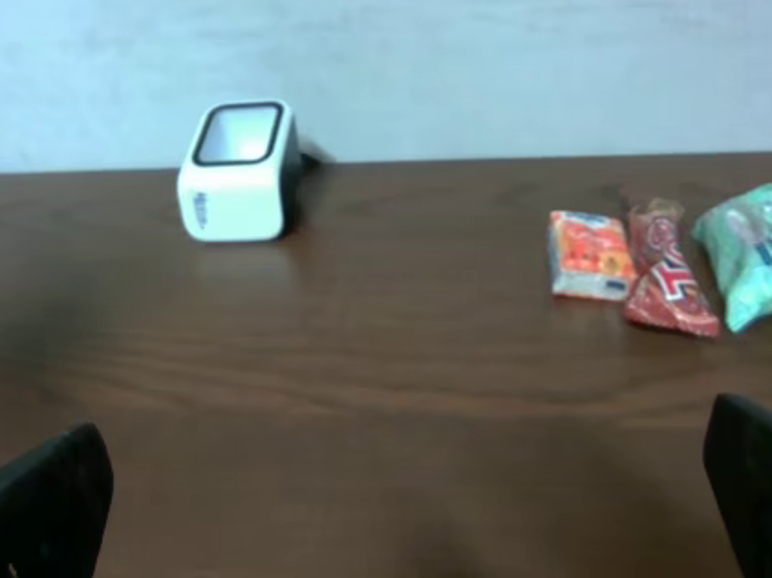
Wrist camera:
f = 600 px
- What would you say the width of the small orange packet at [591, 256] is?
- 5.2 cm.
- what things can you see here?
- a white boxy device with a dark-rimmed window, a small orange and white packet, a red wrapped item, a mint-green packet and two dark gripper tips on or over a brown wooden surface.
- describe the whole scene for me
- it's a slightly blurry view of a dark brown wooden surface with a pale wall or panel behind it. a white boxy device sits towards the back left, and three colourful packets are grouped on the right. dark gripper fingers poke in at the lower left and lower right.
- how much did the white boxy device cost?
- can't tell from the photo
